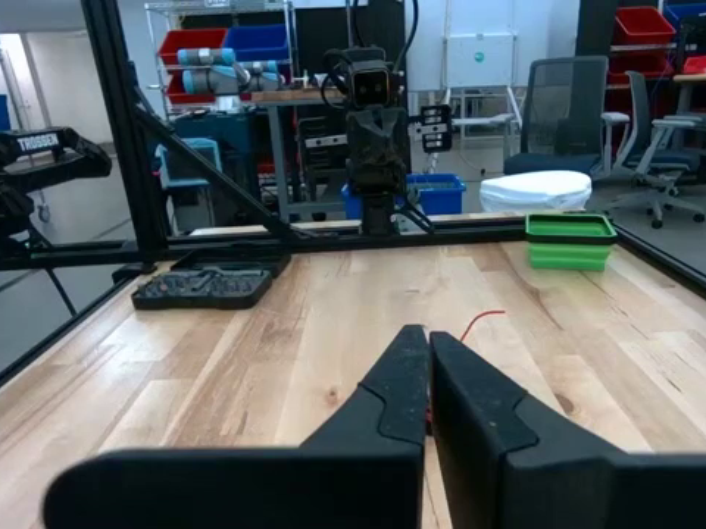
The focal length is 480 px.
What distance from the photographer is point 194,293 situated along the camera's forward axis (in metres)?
0.593

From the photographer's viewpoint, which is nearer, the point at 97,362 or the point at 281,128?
the point at 97,362

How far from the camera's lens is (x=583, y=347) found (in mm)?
438

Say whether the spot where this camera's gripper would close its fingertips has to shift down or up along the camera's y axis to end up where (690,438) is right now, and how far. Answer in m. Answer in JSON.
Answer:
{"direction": "down", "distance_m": 0.104}

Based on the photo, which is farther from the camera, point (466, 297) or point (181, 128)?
point (181, 128)

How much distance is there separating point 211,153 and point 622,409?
92.29 inches

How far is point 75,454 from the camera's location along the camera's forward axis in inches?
14.23

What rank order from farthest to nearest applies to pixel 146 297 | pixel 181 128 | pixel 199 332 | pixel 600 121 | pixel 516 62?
pixel 516 62
pixel 600 121
pixel 181 128
pixel 146 297
pixel 199 332

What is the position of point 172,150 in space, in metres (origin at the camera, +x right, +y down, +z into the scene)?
(-0.265, -0.168, 0.722)

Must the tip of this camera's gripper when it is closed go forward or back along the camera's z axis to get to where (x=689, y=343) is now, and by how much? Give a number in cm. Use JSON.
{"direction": "forward", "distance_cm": 31.9}

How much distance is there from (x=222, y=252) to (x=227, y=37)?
3.603 meters

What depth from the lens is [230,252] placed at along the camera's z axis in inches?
29.97

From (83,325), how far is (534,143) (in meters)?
2.903

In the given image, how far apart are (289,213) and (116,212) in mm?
2080

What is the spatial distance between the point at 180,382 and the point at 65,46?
16.793ft

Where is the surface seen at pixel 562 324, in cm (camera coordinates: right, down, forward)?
(21.9, 6.2, 48.4)

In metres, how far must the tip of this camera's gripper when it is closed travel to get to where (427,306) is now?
0.449

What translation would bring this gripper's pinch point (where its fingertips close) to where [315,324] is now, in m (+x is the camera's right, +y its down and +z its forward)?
(-0.058, 0.046, 0.420)

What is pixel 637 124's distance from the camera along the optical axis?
3.072 m

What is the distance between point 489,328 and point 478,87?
460.4 cm

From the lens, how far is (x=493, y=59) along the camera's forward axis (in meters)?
4.492

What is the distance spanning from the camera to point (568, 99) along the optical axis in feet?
9.089

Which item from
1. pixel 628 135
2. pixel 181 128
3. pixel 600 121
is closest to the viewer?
pixel 181 128

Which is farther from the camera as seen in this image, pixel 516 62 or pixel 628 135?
pixel 516 62

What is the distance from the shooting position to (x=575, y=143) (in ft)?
9.180

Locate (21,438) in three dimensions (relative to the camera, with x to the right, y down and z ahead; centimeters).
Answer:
(-25.7, 13.6, 38.4)

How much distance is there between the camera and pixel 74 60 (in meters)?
4.505
